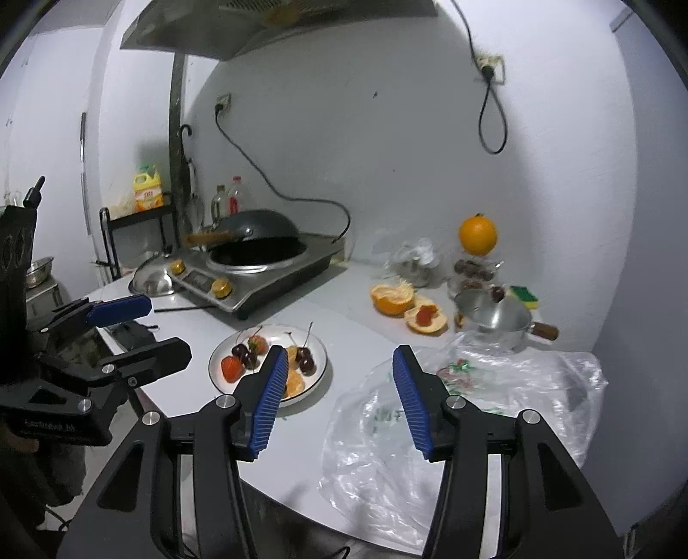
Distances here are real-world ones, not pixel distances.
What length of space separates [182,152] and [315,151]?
2.527 ft

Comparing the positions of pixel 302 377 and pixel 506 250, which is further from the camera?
pixel 506 250

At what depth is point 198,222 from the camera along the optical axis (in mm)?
1142

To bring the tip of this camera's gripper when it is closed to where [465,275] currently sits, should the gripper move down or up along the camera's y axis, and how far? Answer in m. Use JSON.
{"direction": "up", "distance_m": 0.051}

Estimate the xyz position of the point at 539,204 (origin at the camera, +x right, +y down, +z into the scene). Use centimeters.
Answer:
(54.1, -21.2, 54.9)

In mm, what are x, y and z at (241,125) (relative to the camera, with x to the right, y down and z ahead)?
(-397, -627, 878)

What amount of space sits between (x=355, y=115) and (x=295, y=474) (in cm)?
86.1

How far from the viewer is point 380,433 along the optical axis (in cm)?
29.7

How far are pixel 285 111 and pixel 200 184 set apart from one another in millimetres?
585

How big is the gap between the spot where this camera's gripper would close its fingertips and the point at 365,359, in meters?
0.326

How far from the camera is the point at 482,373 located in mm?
331

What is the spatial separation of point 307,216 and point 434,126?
511 millimetres

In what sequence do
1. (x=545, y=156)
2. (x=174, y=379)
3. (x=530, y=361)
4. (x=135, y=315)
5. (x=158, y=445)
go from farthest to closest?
(x=545, y=156), (x=174, y=379), (x=530, y=361), (x=135, y=315), (x=158, y=445)

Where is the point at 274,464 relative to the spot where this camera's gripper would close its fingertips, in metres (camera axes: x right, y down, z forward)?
(-0.079, 0.179, 0.122)

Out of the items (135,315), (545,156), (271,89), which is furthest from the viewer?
(271,89)

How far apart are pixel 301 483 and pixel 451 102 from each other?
0.862 metres

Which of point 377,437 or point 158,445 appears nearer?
point 158,445

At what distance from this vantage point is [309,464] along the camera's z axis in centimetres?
25.5

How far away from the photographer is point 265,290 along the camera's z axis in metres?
0.550

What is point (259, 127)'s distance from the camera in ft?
2.779

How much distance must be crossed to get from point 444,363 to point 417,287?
0.366m

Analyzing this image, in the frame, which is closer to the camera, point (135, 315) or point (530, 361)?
point (135, 315)

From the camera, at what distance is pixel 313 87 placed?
2.315 ft

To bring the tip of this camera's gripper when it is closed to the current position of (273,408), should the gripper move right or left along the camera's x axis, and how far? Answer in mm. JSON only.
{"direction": "left", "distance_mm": 26}

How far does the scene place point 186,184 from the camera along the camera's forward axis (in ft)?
3.514

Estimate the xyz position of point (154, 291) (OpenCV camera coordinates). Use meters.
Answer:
(-0.564, 0.029, 0.658)

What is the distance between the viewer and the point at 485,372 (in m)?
0.330
